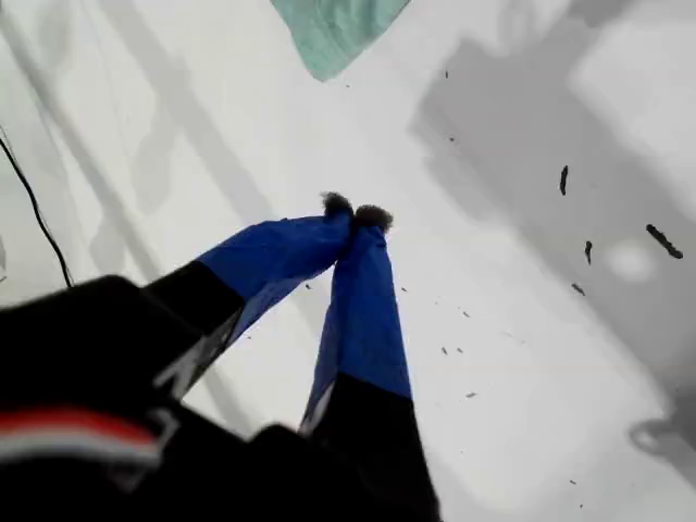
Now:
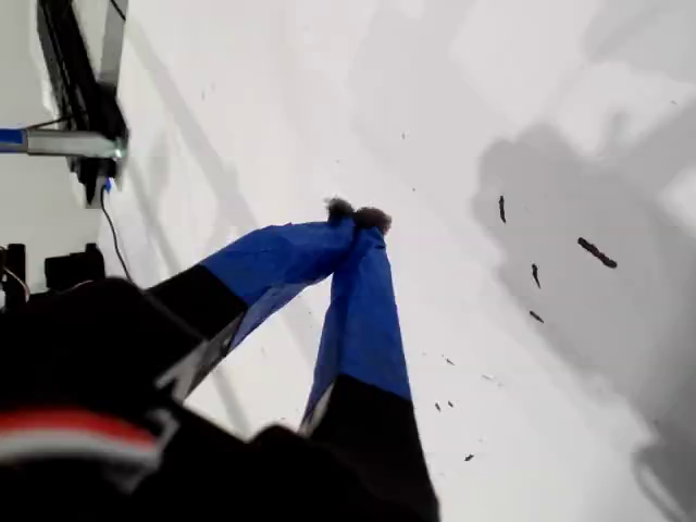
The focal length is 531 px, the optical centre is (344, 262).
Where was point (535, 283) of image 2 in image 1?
[586, 259]
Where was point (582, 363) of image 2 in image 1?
[616, 338]
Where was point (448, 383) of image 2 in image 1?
[461, 332]
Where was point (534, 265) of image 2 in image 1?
[589, 242]
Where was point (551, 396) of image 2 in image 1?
[575, 361]
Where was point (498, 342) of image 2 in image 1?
[528, 305]
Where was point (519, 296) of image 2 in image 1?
[563, 269]
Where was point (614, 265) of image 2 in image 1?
[680, 256]
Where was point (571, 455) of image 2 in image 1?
[583, 410]
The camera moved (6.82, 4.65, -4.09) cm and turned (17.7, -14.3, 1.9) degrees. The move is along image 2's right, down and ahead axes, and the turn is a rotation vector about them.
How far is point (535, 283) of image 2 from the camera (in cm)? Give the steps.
Match in image 1: (586, 259)
Lens distortion: small
Without the rotation = (586, 259) rotated by (-17.7, 14.3, -1.9) degrees = (793, 431)
Shift in x = 793 - 535 = 258 px
Pixels from centre = 793 - 344 = 449 px
Depth = (focal length * move right - pixels from centre * move ahead) / shift = (531 * 6.82 - 449 * (-4.09)) / 258 = (3621.42 - (-1836.41)) / 258 = 5457.83 / 258 = 21.2 cm
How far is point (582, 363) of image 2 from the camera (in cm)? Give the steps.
Match in image 1: (616, 338)
Lens distortion: small
Without the rotation = (616, 338) rotated by (-17.7, 14.3, -1.9) degrees = (866, 541)
Shift in x = 866 - 582 = 284 px
Pixels from centre = 866 - 344 = 522 px
Depth = (focal length * move right - pixels from centre * move ahead) / shift = (531 * 6.82 - 522 * (-4.09)) / 284 = (3621.42 - (-2134.98)) / 284 = 5756.4 / 284 = 20.3 cm
